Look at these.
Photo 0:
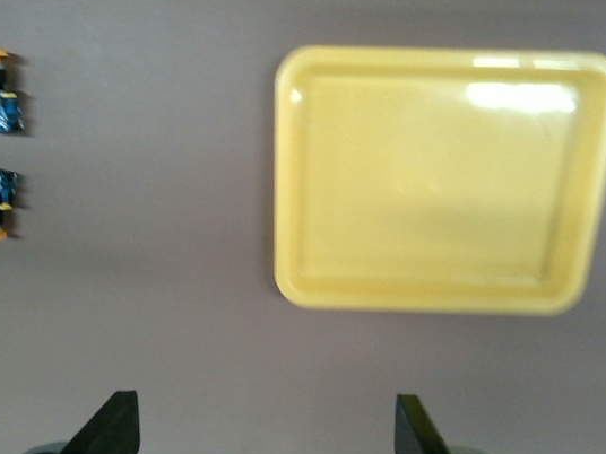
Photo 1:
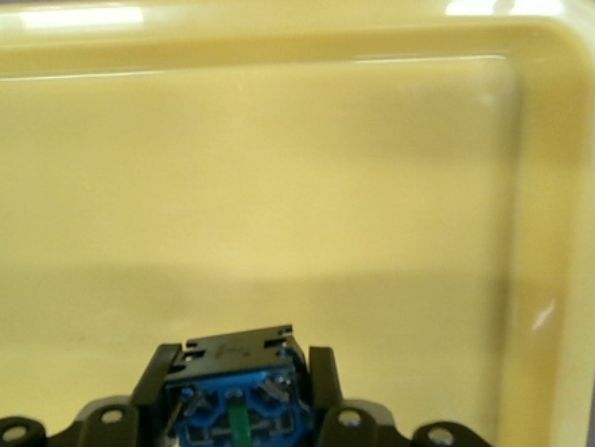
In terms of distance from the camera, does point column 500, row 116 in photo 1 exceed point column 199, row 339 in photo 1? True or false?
True
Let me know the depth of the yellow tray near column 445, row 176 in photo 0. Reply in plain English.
The depth is 47.4cm.
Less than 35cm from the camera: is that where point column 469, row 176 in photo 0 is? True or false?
False
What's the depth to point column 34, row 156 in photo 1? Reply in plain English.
Point column 34, row 156 in photo 1 sits about 20.3cm away.
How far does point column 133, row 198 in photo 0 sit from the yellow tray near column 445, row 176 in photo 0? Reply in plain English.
Looks like 33.9cm.
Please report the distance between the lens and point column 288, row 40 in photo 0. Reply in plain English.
The depth is 44.4cm.
